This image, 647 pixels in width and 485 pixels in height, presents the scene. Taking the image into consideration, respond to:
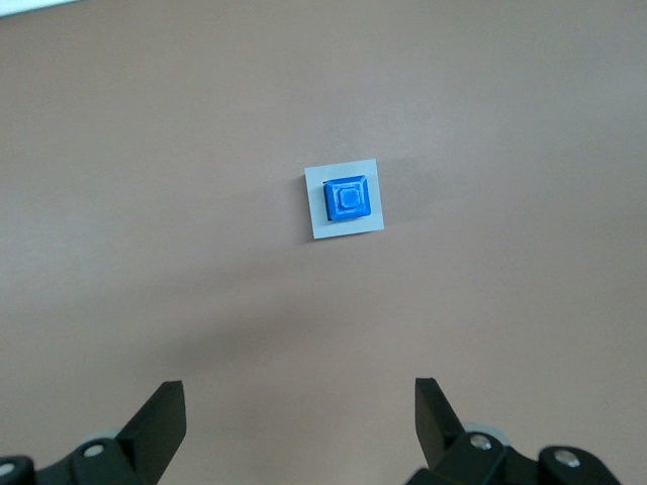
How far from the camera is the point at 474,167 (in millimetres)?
569

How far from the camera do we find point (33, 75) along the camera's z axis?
0.542 meters

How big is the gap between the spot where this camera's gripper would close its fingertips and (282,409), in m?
0.490

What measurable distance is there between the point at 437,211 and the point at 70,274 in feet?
1.800

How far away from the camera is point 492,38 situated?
0.552 m

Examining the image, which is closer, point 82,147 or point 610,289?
point 82,147

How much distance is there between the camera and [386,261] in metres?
0.579

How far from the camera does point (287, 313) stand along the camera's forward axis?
1.912 feet

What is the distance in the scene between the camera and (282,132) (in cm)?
55.8

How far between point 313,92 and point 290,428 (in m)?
0.506

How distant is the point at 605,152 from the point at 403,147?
30.1cm

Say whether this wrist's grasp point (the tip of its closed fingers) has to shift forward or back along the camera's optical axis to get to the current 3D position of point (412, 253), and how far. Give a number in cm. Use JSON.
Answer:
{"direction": "forward", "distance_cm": 42.4}

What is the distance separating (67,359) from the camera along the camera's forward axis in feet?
1.905

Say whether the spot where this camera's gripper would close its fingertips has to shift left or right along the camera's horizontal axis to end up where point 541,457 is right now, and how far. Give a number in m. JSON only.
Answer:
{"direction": "right", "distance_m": 0.066}

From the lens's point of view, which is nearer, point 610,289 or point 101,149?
point 101,149

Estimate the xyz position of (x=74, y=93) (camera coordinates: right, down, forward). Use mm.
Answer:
(-359, -212, 546)

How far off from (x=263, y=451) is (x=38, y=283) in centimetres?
42.1

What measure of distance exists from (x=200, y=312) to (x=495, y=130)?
51.0 centimetres

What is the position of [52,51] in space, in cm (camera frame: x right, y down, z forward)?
(-38.6, -26.9, 54.0)

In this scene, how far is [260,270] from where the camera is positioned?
57.6 cm

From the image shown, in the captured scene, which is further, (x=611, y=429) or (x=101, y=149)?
(x=611, y=429)

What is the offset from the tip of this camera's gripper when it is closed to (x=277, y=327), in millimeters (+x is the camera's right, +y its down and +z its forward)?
(-66, 74, 429)

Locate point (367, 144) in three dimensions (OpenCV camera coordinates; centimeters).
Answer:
(5.7, -14.2, 56.3)

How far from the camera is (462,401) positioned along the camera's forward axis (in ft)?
1.976

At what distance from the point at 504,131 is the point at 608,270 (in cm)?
26.6
